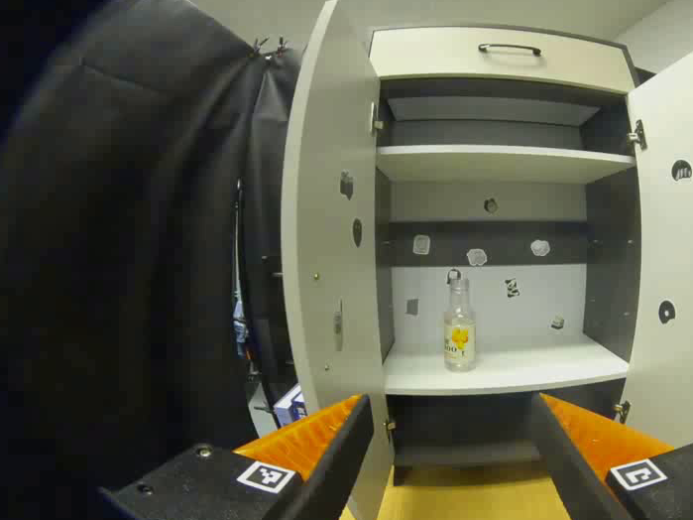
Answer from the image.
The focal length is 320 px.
Q1. Does the open cabinet seen at (501, 59) lie beyond 18 cm of the camera?
A1. Yep.

Q2. distance from camera to point (219, 339), in centimetres?
A2. 79.6

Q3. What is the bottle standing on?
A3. A white cabinet shelf

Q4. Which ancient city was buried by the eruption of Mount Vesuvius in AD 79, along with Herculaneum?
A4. Pompeii was buried by that eruption.

Q5. Distance of point (347, 209) from the lens, in centimetres?
A5. 36.1

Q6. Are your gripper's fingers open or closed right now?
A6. Open

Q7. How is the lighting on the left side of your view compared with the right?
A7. Much darker on the left

Q8. depth of the bottle seen at (459, 325)
In centimetres, please.
A8. 51.7

